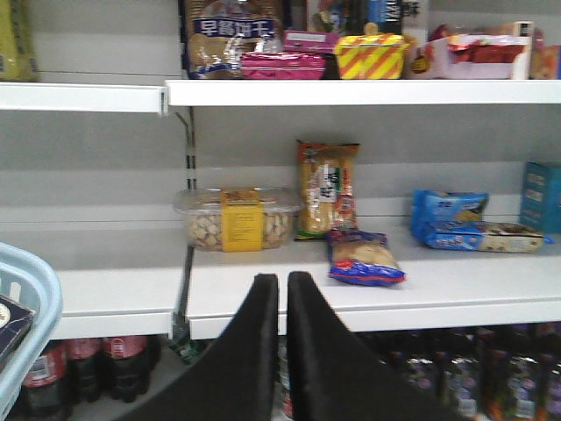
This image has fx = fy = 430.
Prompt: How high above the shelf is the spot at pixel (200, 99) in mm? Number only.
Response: 289

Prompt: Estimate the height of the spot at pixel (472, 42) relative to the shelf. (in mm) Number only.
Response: 359

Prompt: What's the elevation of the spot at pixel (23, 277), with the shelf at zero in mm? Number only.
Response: 162

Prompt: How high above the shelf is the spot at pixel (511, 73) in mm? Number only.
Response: 322

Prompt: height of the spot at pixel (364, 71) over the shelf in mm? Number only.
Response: 323

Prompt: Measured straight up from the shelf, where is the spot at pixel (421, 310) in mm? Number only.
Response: 0

